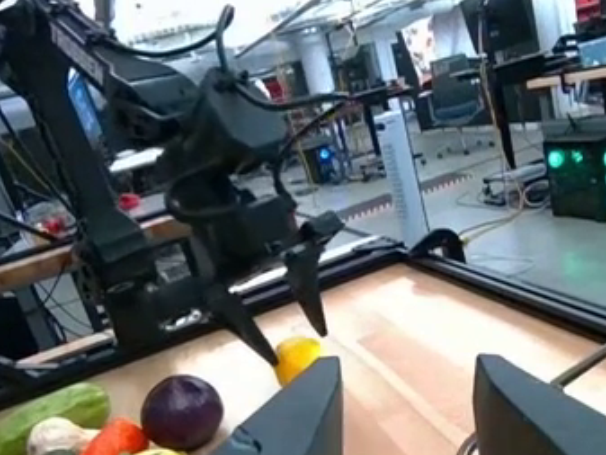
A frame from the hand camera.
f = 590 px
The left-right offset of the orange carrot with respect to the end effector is 7.7in left.
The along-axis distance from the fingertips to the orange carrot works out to 12.1in.
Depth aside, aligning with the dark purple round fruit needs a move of 5.7in left and 8.2in down.
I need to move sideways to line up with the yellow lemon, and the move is 1.8in left.
